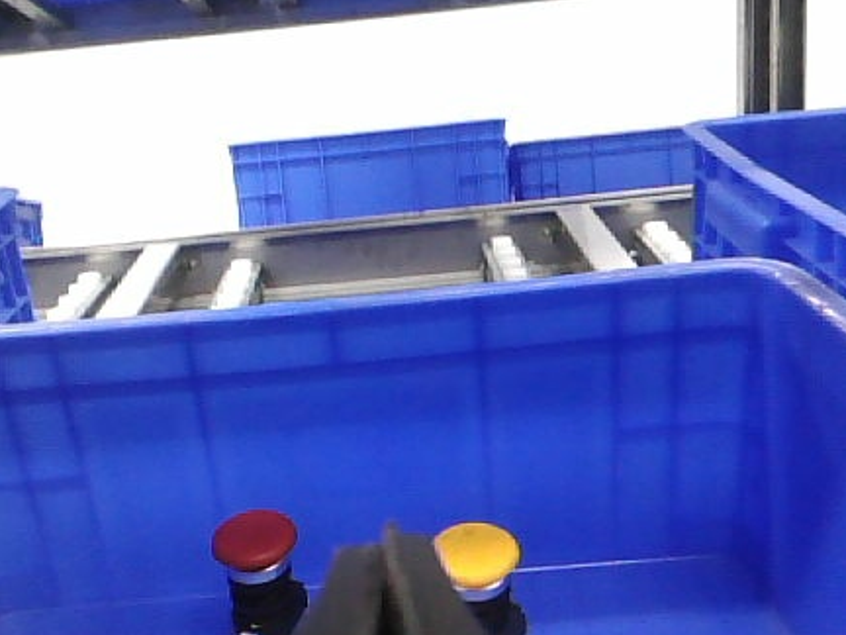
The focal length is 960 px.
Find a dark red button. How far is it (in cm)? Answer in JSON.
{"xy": [257, 541], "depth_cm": 43.4}
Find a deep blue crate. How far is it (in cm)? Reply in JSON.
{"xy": [666, 412], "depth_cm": 47.7}
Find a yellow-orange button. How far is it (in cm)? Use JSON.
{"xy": [474, 555], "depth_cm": 40.7}
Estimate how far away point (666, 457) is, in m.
0.486
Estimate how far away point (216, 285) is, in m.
1.157
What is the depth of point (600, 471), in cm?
48.9
